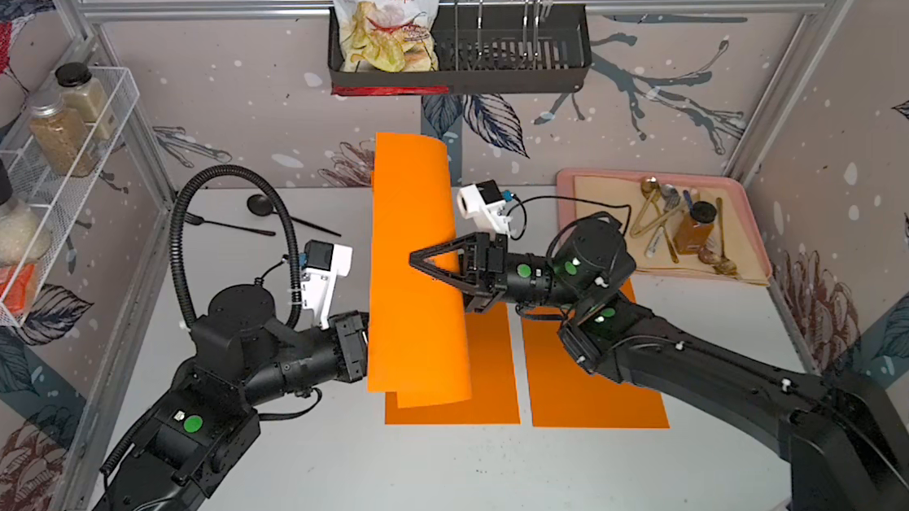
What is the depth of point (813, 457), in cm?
43.4
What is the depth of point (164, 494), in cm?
46.6
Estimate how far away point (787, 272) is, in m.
1.100
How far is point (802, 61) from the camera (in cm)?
101.5
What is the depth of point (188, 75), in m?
1.083
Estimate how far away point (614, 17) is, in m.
1.020
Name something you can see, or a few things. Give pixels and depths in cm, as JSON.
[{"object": "small amber bottle", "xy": [693, 235], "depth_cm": 107.2}, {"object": "small red packet", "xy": [17, 296], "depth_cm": 66.5}, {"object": "black spoon", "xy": [258, 205], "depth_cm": 118.4}, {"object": "tan spice jar", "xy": [79, 90], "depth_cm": 81.5}, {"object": "wooden stick utensil", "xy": [719, 201], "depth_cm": 120.0}, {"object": "brown spice jar", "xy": [61, 131], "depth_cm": 76.0}]
